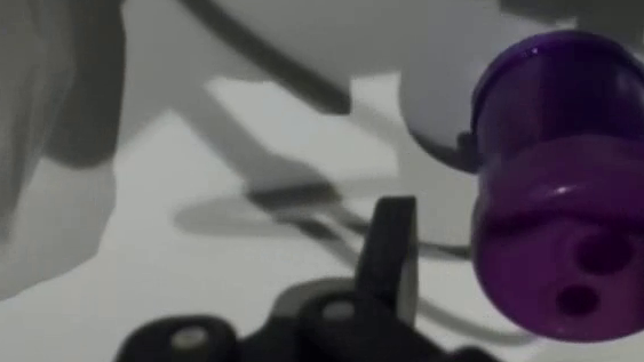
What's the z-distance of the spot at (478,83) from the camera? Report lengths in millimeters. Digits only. 196
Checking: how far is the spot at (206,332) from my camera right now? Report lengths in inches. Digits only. 5
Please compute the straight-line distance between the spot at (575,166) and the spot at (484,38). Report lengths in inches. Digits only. 2
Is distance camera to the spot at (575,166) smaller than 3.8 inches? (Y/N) N
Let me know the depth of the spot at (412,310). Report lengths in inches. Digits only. 6
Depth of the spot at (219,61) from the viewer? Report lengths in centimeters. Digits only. 21
